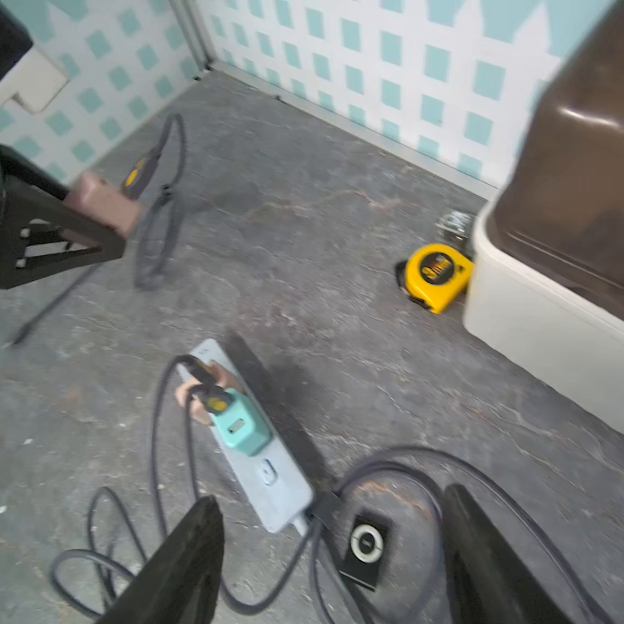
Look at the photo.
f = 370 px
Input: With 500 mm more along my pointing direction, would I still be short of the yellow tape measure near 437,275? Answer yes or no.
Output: no
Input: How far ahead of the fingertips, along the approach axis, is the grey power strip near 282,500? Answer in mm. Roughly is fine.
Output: About 122 mm along the axis.
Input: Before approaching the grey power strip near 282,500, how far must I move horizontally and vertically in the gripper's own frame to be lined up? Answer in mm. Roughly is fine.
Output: In gripper coordinates, pointing the fingers straight at the grey power strip near 282,500 calls for a shift of 33 mm to the left and 145 mm down.
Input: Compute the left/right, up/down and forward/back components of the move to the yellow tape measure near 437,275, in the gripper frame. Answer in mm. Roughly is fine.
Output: Go 101 mm to the right, 31 mm down and 258 mm forward.
